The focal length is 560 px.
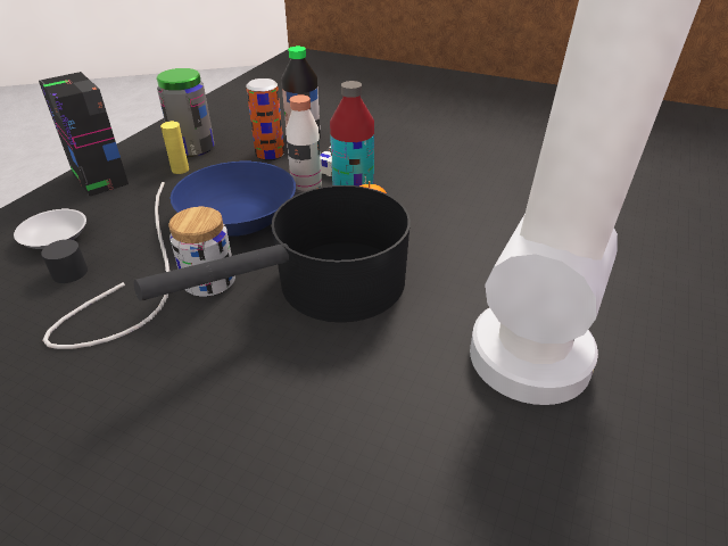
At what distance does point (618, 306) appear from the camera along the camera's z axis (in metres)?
0.70

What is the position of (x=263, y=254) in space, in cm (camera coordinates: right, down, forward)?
(-11.3, -2.1, 62.4)

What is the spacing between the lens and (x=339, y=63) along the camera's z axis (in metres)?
1.43

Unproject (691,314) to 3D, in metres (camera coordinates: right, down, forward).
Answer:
(0.404, 0.051, 0.688)

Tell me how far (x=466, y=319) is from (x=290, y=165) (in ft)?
1.27

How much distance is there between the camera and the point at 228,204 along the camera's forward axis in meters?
0.89

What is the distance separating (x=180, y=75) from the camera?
0.96 meters

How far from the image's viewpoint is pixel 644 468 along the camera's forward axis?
524 mm

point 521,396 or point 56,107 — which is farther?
point 56,107

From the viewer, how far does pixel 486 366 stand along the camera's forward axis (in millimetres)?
589

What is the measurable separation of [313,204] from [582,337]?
37.7 cm

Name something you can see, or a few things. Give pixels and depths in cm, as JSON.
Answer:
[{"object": "jar", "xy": [187, 108], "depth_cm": 96.3}, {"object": "bowl", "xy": [50, 228], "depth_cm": 83.5}, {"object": "can", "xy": [265, 118], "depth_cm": 95.6}]

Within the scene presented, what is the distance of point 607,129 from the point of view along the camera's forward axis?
41.5 cm

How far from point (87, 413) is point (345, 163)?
0.48m

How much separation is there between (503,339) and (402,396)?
0.408 ft

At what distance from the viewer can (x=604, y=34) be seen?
0.38 m

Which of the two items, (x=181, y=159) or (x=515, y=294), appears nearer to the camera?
(x=515, y=294)

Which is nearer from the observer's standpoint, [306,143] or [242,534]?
[242,534]
